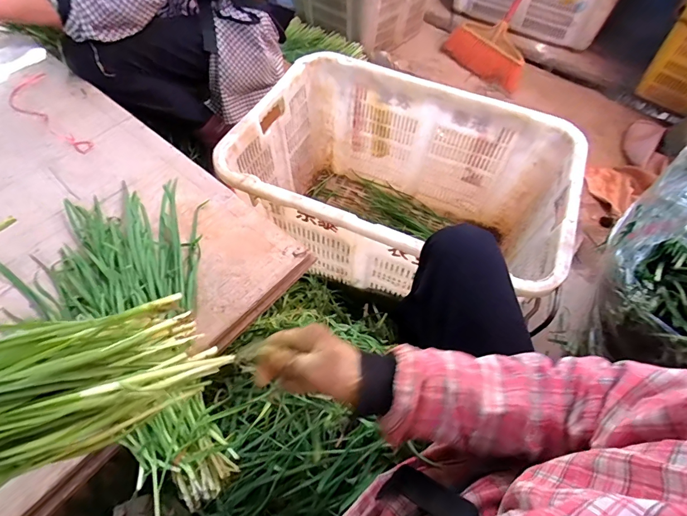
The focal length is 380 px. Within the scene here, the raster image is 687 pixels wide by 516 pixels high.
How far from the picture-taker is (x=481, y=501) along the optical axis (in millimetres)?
344

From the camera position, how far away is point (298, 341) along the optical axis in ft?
1.191

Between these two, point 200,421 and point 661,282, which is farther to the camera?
point 661,282

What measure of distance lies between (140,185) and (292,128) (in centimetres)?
43.7

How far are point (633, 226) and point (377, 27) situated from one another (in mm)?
1126

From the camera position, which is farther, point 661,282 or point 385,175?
point 385,175

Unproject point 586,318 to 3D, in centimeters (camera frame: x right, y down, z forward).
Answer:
(51.8, 12.8, 81.7)

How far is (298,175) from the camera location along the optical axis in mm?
1083

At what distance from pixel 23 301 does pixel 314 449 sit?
0.445 m

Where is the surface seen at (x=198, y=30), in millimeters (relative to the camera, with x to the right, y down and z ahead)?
(-330, -515, 869)

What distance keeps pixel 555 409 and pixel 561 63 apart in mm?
1602

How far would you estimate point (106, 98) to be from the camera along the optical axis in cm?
74.1

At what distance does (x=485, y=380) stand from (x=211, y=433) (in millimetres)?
299

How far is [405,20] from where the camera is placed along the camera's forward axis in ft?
4.894

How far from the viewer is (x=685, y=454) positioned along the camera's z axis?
0.220 metres

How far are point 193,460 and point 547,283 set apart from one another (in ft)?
1.810

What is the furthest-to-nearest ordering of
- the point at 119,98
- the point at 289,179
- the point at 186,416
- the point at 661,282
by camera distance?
the point at 289,179, the point at 119,98, the point at 661,282, the point at 186,416

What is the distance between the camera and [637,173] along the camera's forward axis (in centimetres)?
117.4

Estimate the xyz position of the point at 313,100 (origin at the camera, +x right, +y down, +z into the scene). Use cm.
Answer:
(-8.0, -41.7, 101.3)

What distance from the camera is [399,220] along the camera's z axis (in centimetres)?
106.7

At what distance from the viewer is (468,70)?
4.841ft

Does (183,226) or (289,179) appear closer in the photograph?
(183,226)

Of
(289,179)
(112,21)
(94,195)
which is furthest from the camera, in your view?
(289,179)
